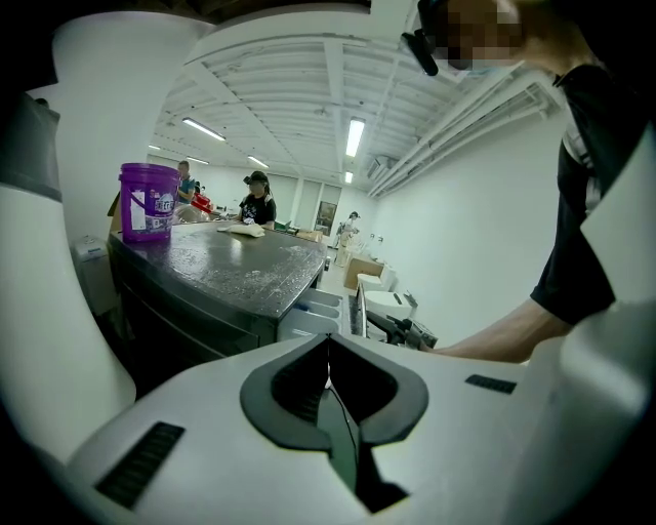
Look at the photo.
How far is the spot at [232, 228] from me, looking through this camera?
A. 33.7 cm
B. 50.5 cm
B

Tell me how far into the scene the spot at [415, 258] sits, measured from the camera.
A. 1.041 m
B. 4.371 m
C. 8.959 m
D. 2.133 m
D

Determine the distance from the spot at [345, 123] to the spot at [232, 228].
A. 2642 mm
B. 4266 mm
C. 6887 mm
A

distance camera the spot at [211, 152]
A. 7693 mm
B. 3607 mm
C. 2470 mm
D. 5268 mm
B

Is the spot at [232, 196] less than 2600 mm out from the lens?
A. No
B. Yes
A

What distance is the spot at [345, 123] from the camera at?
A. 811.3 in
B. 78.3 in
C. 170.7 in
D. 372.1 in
B

